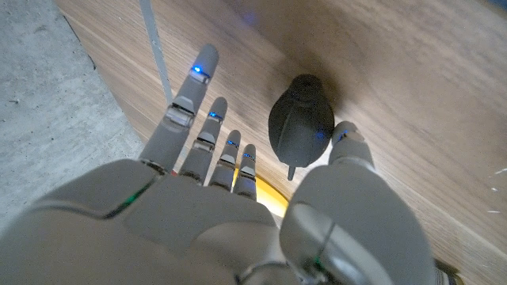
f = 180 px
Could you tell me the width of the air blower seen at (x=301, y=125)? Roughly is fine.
around 5 cm
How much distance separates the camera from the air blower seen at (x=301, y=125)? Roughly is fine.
around 12 cm
